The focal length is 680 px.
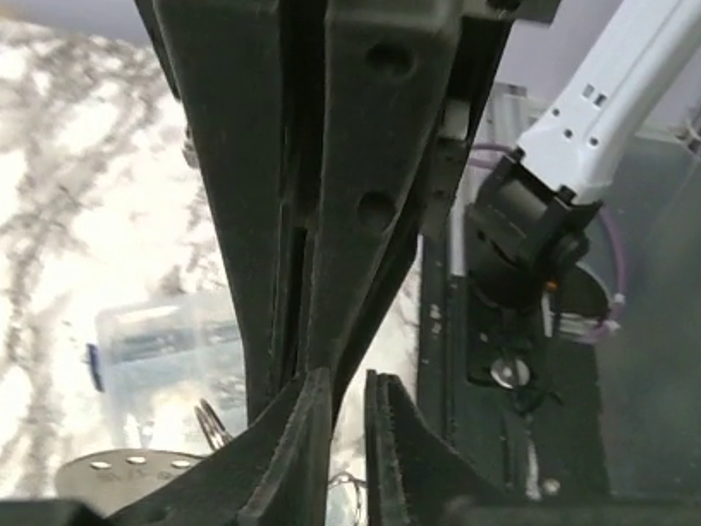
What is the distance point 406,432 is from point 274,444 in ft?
0.068

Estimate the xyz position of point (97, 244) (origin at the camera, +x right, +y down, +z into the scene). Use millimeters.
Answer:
(-213, -15, 577)

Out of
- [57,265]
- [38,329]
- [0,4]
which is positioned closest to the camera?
[38,329]

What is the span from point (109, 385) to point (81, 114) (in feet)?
1.015

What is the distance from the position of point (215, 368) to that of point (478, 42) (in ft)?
1.333

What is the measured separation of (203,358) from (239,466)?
43.4 cm

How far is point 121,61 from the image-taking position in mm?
735

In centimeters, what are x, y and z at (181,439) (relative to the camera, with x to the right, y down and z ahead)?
(-11.9, 12.4, 47.2)

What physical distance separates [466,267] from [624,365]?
0.162m

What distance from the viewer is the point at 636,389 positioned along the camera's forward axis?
553mm

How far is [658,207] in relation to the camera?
70.4 centimetres

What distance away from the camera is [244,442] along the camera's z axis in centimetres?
10.1

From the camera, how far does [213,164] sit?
13.6 cm

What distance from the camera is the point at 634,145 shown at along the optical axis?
0.765 m

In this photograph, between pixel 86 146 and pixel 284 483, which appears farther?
pixel 86 146

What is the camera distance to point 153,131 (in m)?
0.675

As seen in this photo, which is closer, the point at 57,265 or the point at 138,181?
the point at 57,265

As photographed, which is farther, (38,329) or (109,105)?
(109,105)

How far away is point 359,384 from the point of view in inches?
20.57

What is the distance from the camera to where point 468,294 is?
59.1 centimetres

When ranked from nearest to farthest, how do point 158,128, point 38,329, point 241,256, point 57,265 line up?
point 241,256 < point 38,329 < point 57,265 < point 158,128

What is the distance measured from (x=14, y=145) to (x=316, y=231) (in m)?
0.590

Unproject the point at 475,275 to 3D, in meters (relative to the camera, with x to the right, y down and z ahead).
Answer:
(0.110, 0.012, 0.593)
